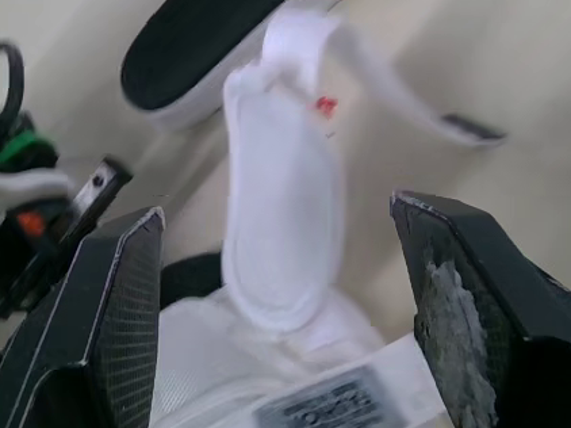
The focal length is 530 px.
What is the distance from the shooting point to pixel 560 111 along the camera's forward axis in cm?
19.5

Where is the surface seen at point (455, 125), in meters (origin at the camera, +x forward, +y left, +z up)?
(0.213, -0.067, 0.035)

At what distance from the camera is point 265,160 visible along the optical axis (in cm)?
17.5

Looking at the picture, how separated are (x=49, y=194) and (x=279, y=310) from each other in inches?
5.08

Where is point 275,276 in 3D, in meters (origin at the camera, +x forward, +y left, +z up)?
(0.174, 0.004, -0.020)

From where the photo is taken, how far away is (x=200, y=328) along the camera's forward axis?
7.53 inches

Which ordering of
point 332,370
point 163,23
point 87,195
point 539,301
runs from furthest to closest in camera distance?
point 163,23, point 87,195, point 332,370, point 539,301

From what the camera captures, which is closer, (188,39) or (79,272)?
(79,272)

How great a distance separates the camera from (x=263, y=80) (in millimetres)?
171

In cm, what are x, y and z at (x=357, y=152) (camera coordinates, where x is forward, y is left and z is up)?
(23.3, -3.1, 2.7)

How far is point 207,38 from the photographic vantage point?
284 mm

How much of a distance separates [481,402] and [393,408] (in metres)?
0.092

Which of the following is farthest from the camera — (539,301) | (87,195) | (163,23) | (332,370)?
(163,23)

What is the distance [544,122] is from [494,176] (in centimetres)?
2.6

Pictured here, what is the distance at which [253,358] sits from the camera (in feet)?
0.580

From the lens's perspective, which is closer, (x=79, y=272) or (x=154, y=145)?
(x=79, y=272)

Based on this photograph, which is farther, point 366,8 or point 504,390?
point 366,8

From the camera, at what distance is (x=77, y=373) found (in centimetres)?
6.0

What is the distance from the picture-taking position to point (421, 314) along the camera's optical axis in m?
0.093

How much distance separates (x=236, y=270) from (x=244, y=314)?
0.016 m

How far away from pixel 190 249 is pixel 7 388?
0.211 meters

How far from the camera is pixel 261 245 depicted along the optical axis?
0.176 meters

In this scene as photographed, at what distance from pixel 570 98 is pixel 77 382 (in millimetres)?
194
